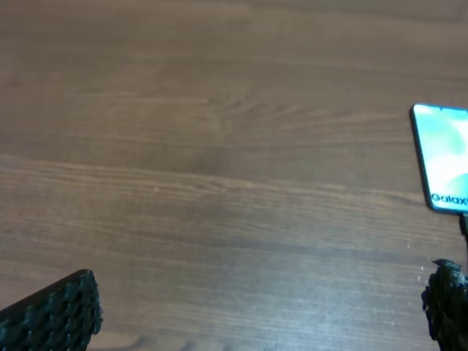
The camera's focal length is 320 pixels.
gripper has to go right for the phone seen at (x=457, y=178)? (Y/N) Y
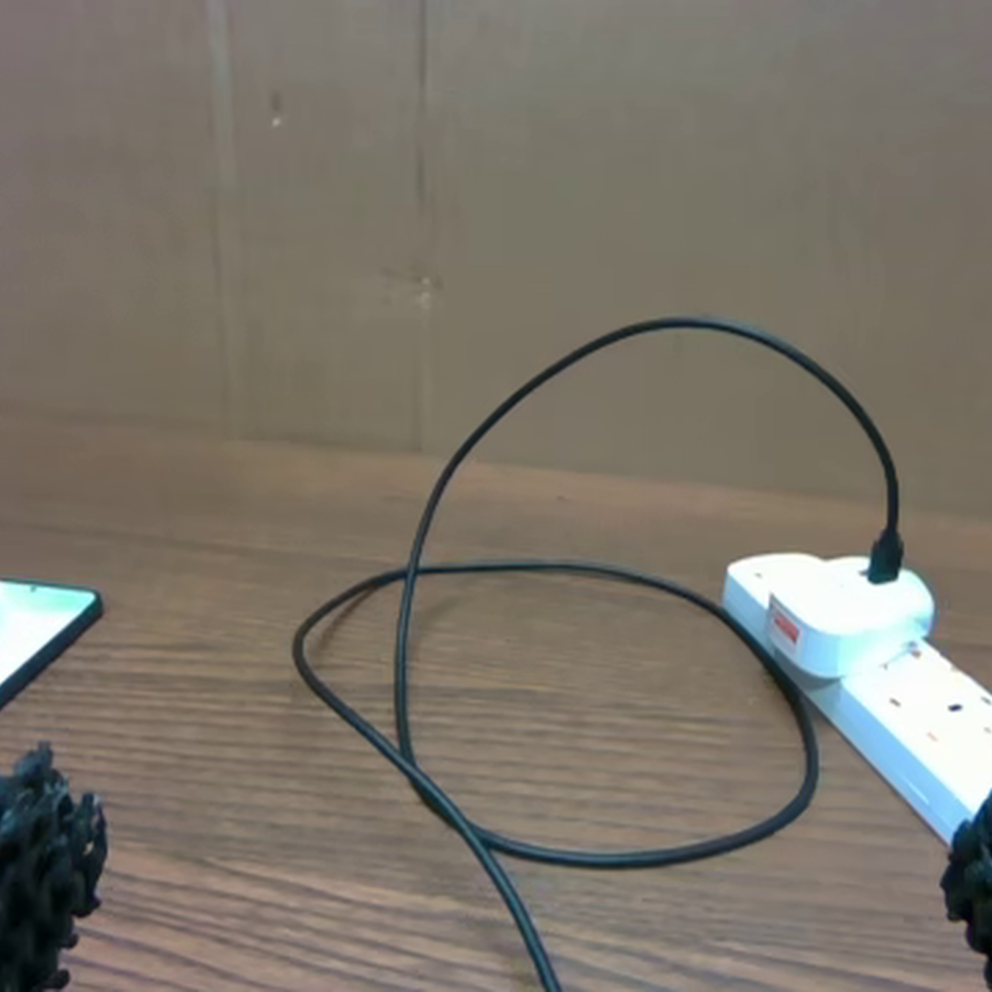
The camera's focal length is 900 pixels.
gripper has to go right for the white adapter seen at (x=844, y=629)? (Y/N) Y
